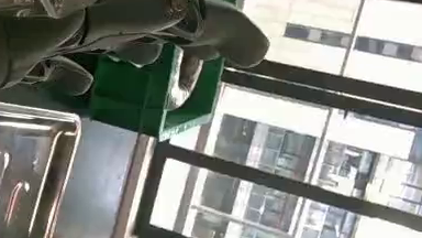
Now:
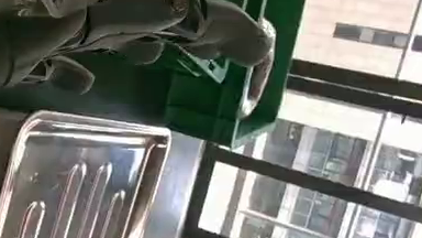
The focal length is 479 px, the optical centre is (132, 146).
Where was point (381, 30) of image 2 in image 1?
[328, 30]
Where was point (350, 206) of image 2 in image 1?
[299, 201]
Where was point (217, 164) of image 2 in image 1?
[168, 161]
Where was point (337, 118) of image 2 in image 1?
[286, 114]
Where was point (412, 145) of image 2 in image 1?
[357, 142]
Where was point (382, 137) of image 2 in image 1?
[329, 133]
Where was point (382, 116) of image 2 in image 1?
[329, 112]
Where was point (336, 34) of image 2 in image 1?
[286, 34]
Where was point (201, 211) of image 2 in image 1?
[152, 207]
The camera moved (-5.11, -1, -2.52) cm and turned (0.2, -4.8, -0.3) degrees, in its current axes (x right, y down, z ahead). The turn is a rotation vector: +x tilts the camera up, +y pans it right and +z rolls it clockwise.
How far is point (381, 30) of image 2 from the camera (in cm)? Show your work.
In image 1: (328, 30)
Lens distortion: small
Corrected for the turn = (328, 30) rotated by (-0.2, 4.8, 0.3) degrees = (377, 28)
Shift in x = 377 − 381 = -4 px, too small to triangulate
Estimated depth ≈ 277.0 cm
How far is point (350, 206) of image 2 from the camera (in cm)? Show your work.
In image 1: (299, 201)
Lens distortion: small
Corrected for the turn = (299, 201) rotated by (-0.2, 4.8, 0.3) degrees = (345, 206)
Shift in x = 345 − 350 = -5 px, too small to triangulate
Estimated depth ≈ 264.3 cm
